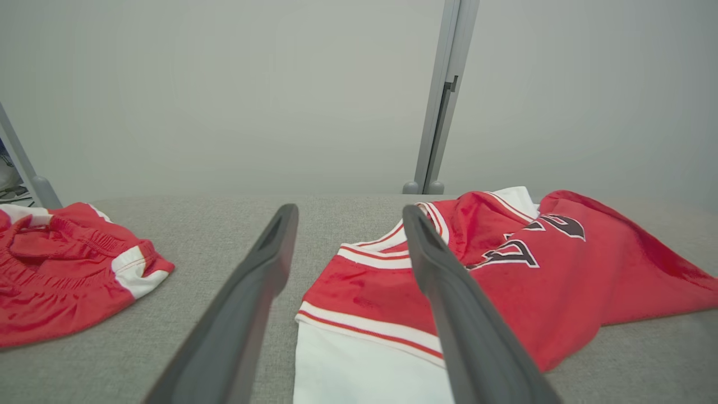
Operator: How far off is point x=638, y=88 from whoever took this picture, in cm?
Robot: Approximately 60.5 cm.
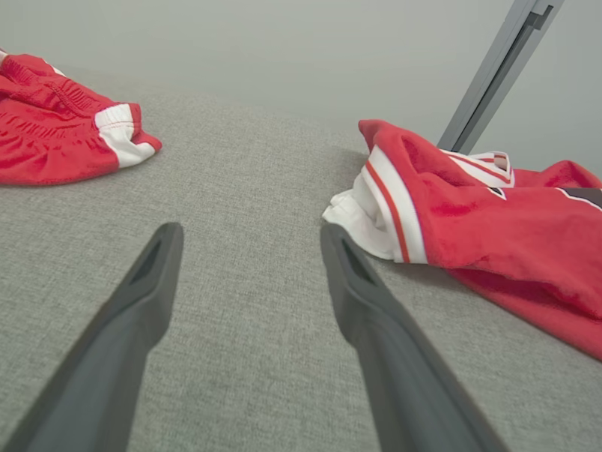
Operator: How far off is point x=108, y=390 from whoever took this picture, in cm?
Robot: Approximately 5.9 cm.
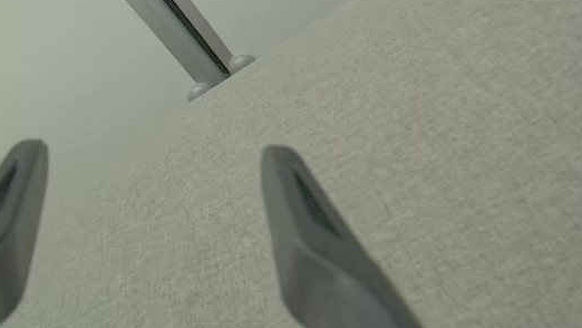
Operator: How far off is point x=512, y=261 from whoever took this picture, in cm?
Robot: Approximately 21.2 cm.
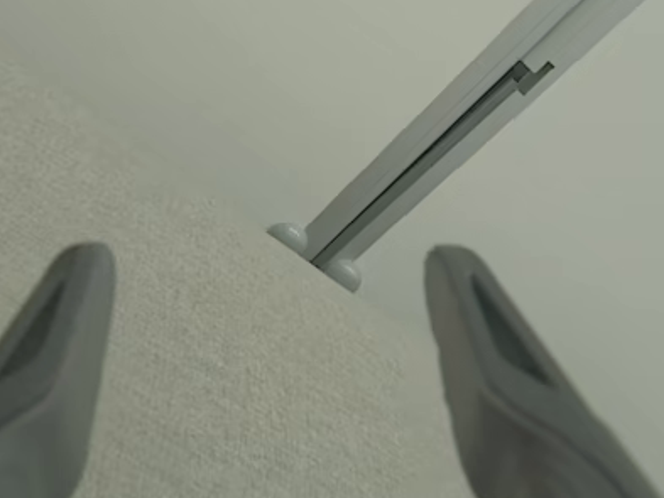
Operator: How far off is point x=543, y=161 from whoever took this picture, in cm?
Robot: Approximately 75.8 cm.
